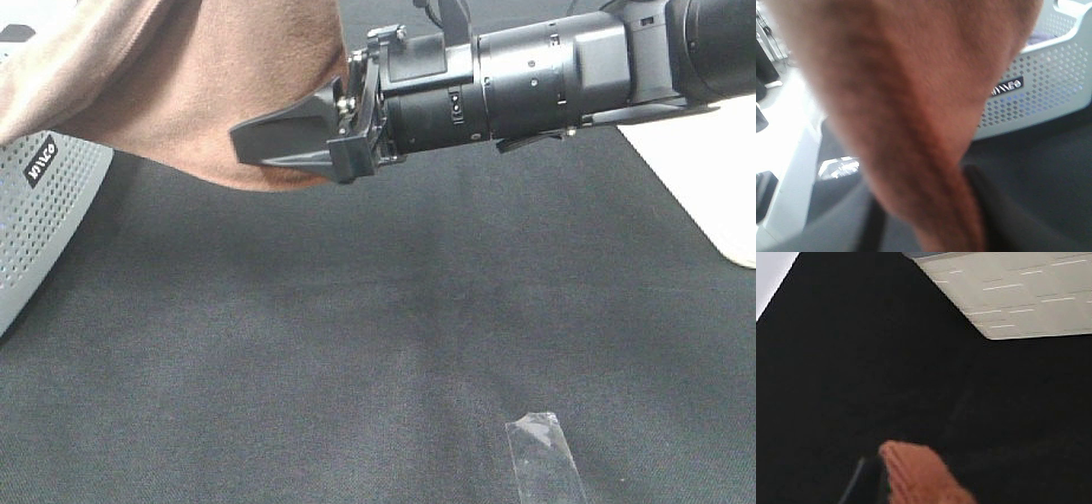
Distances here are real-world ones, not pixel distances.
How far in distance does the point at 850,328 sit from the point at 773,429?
0.723 ft

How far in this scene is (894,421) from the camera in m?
0.80

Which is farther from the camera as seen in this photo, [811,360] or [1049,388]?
[811,360]

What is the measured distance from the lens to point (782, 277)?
4.043 feet

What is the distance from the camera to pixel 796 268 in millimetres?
1228

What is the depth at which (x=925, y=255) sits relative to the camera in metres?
0.68

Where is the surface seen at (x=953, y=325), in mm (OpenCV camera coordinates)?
(44, -80, 844)

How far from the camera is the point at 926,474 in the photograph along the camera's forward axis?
107 millimetres

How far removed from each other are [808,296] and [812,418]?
33.3cm

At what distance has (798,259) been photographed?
124.8 cm

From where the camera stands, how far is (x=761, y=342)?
113.0cm

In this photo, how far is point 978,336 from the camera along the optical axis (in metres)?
0.80

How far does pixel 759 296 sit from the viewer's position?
1.21 m

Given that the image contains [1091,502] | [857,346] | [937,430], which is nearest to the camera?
[1091,502]

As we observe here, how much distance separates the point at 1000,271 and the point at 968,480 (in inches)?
9.93

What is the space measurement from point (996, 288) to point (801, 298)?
0.58m

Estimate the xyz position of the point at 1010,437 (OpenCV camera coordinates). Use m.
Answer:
(0.104, 0.071, 0.680)

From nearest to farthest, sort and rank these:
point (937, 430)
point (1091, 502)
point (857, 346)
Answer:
point (1091, 502) → point (937, 430) → point (857, 346)

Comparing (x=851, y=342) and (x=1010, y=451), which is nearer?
(x=1010, y=451)

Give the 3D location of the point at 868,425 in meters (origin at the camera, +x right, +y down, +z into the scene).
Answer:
(-0.082, 0.071, 0.822)

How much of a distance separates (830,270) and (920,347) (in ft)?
1.27

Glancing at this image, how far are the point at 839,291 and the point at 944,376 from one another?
379mm
